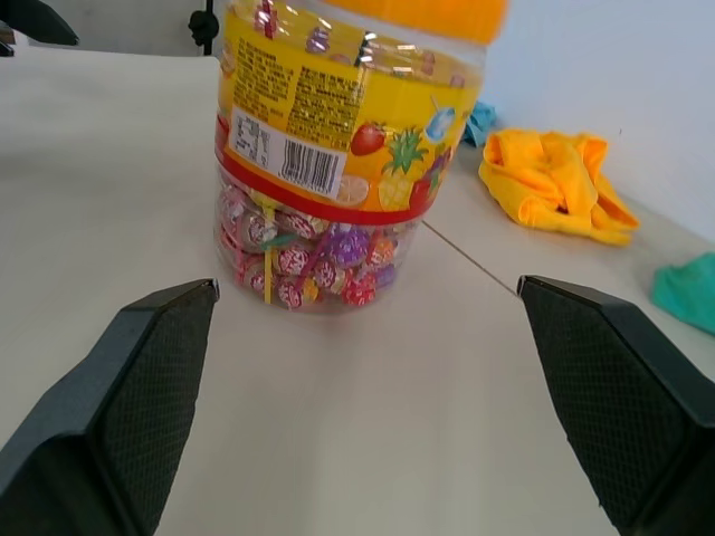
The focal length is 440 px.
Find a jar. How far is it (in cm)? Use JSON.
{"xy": [346, 105], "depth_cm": 19.8}
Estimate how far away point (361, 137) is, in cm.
20.8
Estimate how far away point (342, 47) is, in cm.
18.6
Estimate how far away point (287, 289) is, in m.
0.271
